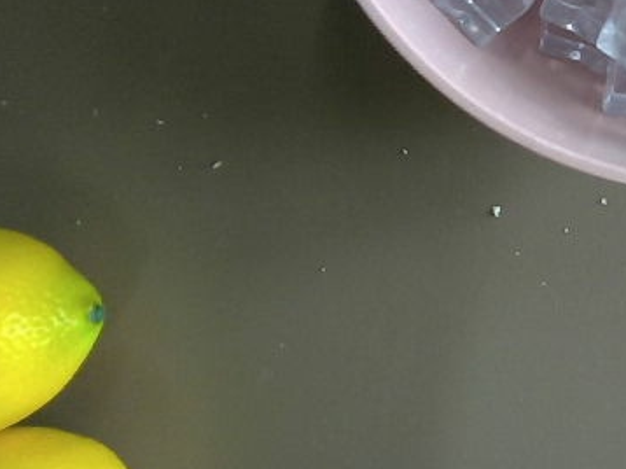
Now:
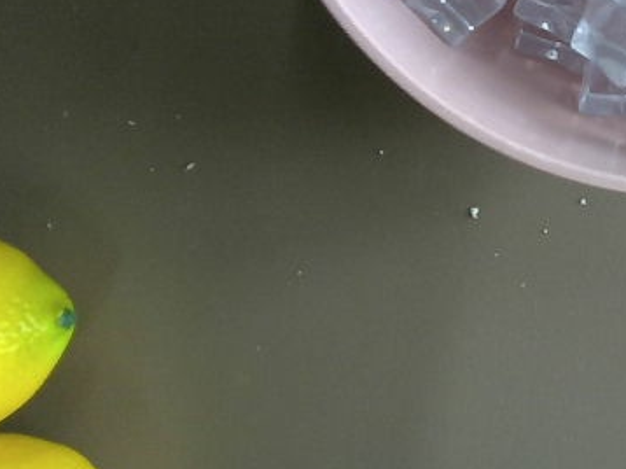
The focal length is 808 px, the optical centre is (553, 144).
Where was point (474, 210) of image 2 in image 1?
[497, 209]
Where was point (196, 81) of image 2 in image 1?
[224, 81]
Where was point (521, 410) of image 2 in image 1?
[542, 407]
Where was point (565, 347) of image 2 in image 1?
[585, 345]
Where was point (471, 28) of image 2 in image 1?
[497, 29]
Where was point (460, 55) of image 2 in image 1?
[487, 54]
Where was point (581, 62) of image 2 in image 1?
[605, 62]
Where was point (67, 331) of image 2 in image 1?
[96, 326]
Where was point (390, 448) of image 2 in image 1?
[412, 444]
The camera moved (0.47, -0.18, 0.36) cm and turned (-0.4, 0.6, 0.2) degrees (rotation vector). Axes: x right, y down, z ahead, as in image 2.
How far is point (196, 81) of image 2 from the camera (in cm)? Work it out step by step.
Match in image 1: (224, 81)
Lens distortion: small
Corrected for the turn = (224, 81) rotated by (0.4, -0.6, -0.2) degrees = (214, 76)
Parallax in x = 214 - 196 = 18 px
Pixels from centre = 214 - 553 = -339 px
Depth = (focal length × move right - pixels from centre × move ahead) / parallax = (808 × 0.47 - (-339) × 0.36) / 18 = (379.76 - (-122.04)) / 18 = 501.8 / 18 = 27.9 cm
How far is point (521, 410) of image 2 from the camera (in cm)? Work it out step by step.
Match in image 1: (542, 407)
Lens distortion: small
Corrected for the turn = (542, 407) rotated by (0.4, -0.6, -0.2) degrees = (534, 401)
Parallax in x = 534 - 521 = 13 px
Pixels from centre = 534 - 553 = -19 px
Depth = (focal length × move right - pixels from centre × move ahead) / parallax = (808 × 0.47 - (-19) × 0.36) / 13 = (379.76 - (-6.84)) / 13 = 386.6 / 13 = 29.7 cm
